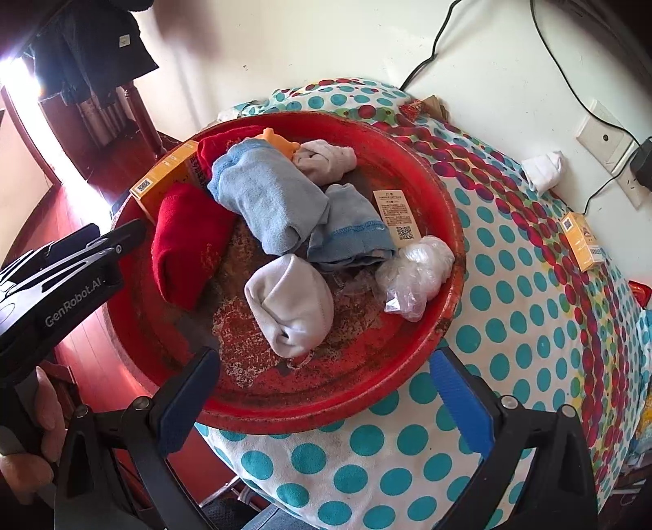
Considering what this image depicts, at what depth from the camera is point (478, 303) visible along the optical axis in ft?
0.682

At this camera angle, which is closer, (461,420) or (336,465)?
(461,420)

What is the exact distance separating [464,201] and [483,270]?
0.306 feet

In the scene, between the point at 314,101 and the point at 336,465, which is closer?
the point at 336,465

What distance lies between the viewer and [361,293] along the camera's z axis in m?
0.191

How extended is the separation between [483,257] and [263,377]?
24.0 cm

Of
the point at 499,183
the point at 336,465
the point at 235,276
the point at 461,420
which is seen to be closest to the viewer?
the point at 461,420

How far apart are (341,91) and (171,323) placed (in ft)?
1.189

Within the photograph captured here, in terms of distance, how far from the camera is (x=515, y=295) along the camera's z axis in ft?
0.692

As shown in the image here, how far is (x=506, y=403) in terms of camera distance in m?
0.058

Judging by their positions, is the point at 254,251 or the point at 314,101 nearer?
the point at 254,251

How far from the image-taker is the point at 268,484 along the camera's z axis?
0.138 metres

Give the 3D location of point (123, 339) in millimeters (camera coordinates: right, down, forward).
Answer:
(-153, 46, 142)

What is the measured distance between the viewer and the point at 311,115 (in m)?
0.253

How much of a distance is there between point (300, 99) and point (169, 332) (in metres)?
0.346

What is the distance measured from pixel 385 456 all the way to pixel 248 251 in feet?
0.659

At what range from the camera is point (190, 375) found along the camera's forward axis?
0.077 metres

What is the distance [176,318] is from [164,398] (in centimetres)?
13.9

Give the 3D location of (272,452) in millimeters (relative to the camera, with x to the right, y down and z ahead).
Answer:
(-38, 128, 151)

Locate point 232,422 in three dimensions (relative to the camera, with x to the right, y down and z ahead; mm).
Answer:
(-53, 83, 122)

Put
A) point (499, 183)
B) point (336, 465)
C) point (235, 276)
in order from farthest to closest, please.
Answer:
point (499, 183) → point (235, 276) → point (336, 465)

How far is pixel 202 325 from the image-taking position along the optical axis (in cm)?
18.1

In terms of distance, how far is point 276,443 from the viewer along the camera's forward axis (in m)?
0.155
